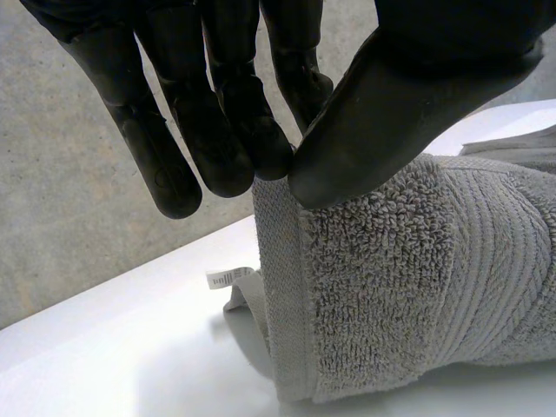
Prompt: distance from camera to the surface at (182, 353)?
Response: Approximately 32.5 cm

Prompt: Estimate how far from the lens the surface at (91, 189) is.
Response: Approximately 54.5 cm

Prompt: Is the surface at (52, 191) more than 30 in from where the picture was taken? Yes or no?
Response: No

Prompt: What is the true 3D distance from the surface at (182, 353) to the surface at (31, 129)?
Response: Approximately 40.9 cm

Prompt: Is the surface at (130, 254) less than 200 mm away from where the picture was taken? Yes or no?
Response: No

